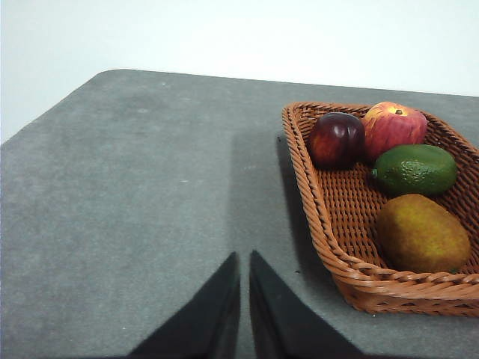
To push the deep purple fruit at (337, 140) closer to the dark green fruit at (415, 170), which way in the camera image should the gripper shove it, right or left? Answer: right
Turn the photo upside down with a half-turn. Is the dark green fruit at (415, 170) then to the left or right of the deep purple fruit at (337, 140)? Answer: left
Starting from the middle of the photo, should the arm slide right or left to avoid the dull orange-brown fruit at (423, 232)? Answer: left
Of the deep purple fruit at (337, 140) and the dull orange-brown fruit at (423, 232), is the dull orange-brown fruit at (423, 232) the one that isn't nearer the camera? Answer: no
